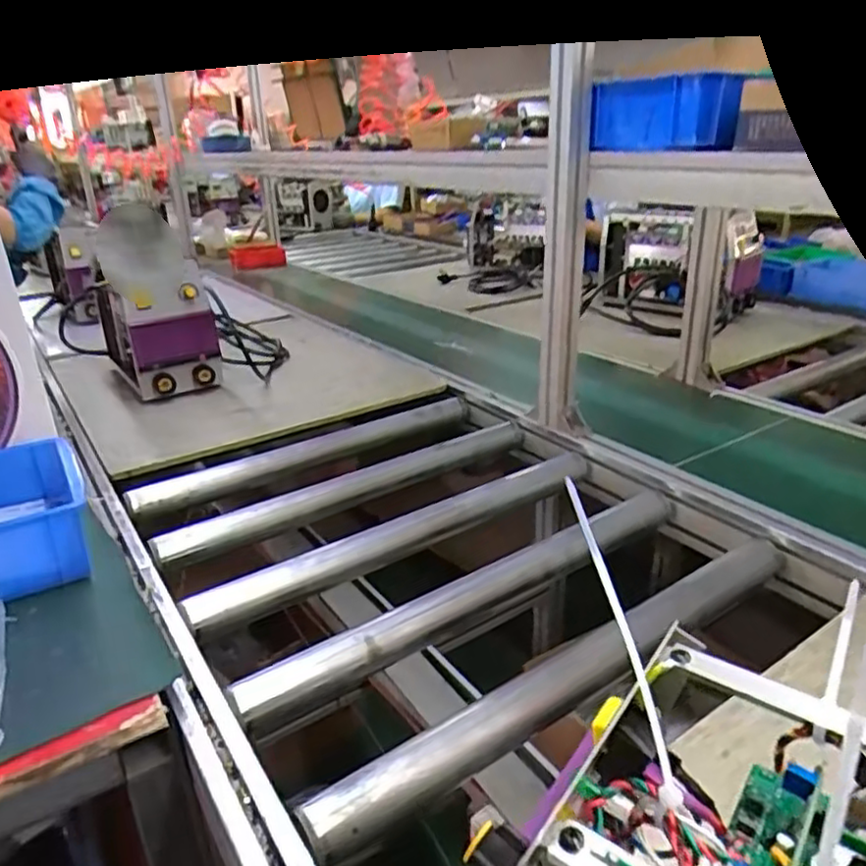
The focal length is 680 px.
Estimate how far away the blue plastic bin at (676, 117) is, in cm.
86.7
